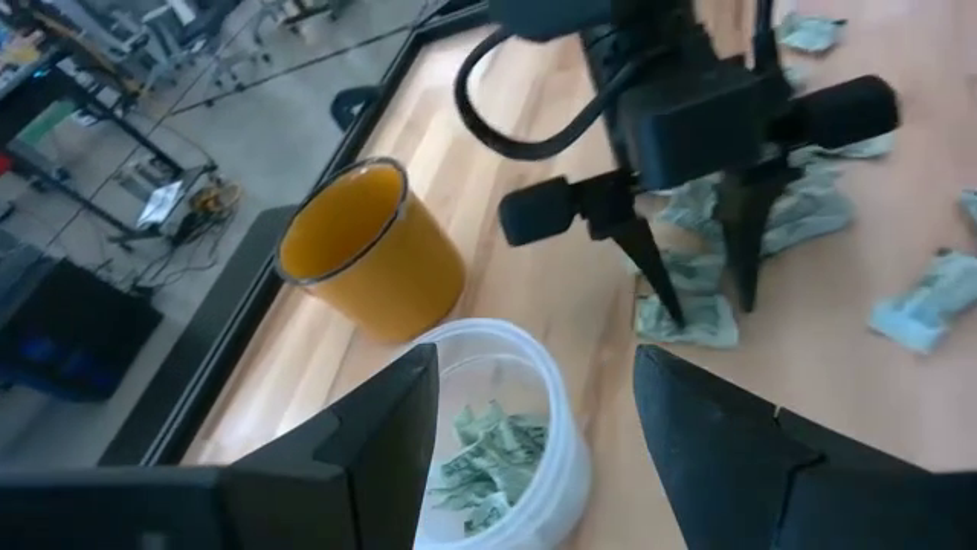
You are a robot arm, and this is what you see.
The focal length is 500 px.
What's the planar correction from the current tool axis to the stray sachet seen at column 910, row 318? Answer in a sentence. The alignment correction needed for the stray sachet seen at column 910, row 318 in the gripper's own frame is 0.183 m right and 0.039 m down.
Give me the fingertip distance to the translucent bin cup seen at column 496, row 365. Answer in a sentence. Right now, the translucent bin cup seen at column 496, row 365 is 0.144 m from the gripper tips.
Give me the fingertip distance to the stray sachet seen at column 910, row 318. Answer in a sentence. Right now, the stray sachet seen at column 910, row 318 is 0.218 m from the gripper tips.
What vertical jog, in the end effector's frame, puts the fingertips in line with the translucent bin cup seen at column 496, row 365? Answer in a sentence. In the gripper frame, the vertical correction needed to align with the translucent bin cup seen at column 496, row 365 is 0.072 m down.
